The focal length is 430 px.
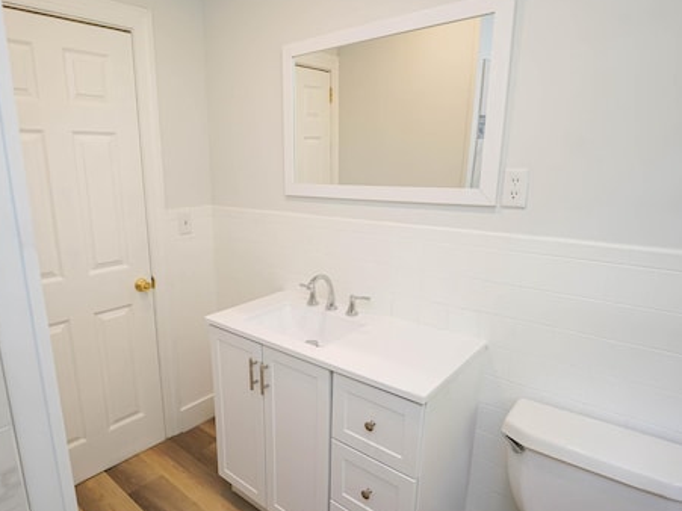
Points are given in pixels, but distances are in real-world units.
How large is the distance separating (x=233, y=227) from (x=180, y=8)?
112 centimetres

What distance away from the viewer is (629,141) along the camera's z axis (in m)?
1.30

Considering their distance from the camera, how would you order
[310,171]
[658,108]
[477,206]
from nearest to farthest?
1. [658,108]
2. [477,206]
3. [310,171]

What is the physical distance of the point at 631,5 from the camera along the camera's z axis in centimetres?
126

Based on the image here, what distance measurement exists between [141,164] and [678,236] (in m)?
2.06

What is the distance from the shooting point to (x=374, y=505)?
1377 millimetres

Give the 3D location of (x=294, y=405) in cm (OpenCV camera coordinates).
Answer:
(-18, 55, 153)

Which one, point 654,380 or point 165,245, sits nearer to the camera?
point 654,380

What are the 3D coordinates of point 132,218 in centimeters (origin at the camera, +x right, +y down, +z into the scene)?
(-104, -18, 200)

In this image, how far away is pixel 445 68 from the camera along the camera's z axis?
1569mm

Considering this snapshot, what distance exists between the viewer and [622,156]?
1316 mm

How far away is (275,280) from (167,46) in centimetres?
128

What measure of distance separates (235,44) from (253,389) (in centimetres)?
166

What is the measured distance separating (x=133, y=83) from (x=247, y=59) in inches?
21.8

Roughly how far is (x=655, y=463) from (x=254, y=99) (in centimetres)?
203

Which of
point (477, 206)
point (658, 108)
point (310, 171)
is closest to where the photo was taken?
point (658, 108)

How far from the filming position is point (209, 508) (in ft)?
5.96

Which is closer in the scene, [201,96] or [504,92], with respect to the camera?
[504,92]

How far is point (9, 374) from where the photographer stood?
591 mm

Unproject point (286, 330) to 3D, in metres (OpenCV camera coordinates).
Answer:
(-0.26, 0.34, 1.92)

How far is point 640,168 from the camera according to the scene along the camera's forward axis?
4.26 feet

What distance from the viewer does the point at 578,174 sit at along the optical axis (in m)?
1.38
